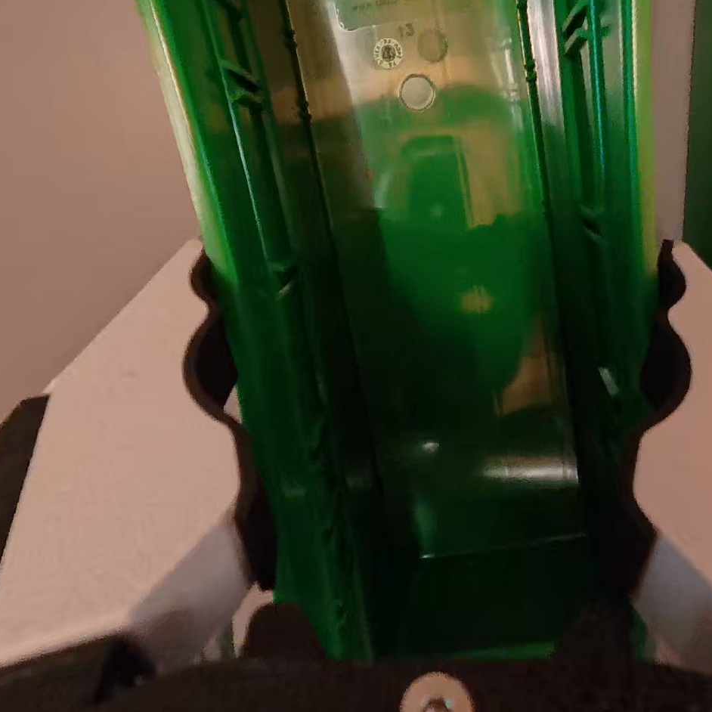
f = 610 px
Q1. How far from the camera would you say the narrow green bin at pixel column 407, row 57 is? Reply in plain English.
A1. Roughly 7.0 inches from the viewpoint.

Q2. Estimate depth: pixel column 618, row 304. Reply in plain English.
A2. It's 5.1 inches away.

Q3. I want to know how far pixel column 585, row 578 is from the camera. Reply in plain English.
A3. 8.0 inches or so.

